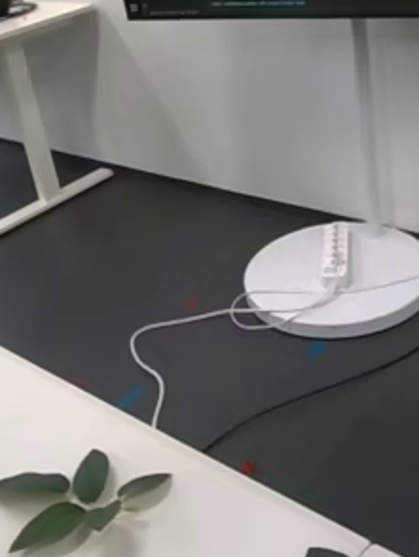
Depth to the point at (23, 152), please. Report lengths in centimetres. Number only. 357.6
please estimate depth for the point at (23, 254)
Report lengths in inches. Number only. 106.1
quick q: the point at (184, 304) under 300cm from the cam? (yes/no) Yes
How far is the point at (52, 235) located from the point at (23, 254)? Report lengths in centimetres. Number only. 14.3
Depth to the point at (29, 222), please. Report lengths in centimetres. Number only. 291.8
